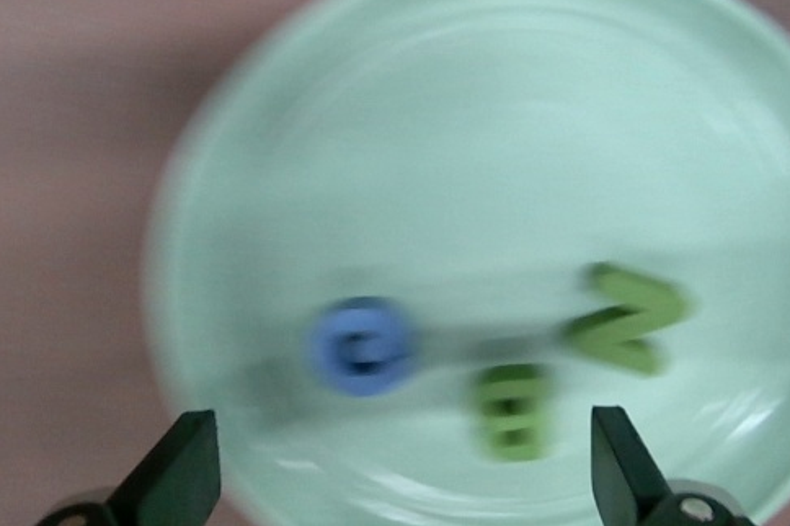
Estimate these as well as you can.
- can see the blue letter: yes
